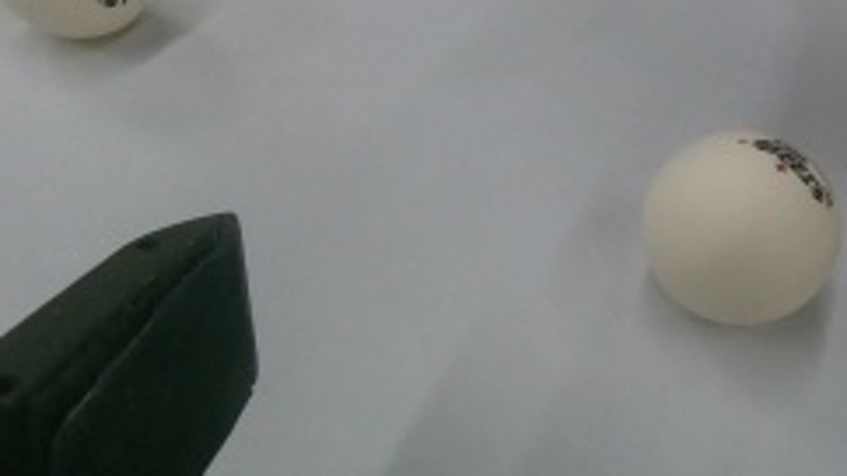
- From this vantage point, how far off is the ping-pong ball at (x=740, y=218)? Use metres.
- 0.141 m
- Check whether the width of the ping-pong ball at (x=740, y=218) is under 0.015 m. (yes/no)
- No
